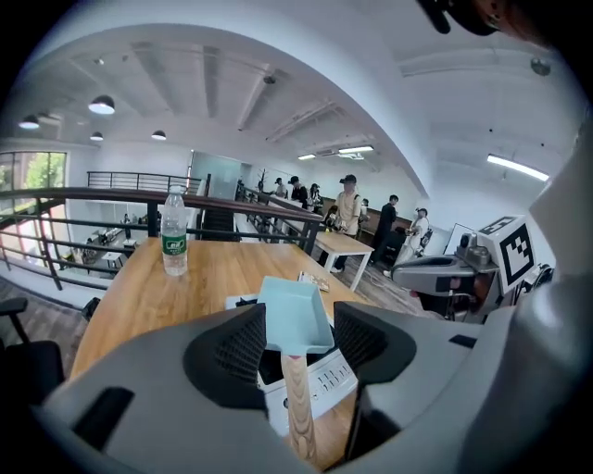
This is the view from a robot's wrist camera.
Of the two, the surface at column 235, row 291 and the surface at column 227, row 172, which one is farther back?

I think the surface at column 227, row 172.

depth from camera for the surface at column 378, row 301

The camera is 1.88 m from the surface at column 378, row 301.

is the surface at column 253, row 153 more distant from the lens than the surface at column 391, row 233

yes

From this vantage point, how far off is the surface at column 382, row 119?

Close to 1.14 m.

Estimate the camera's range to the surface at column 184, row 263.

That's 0.45 m.

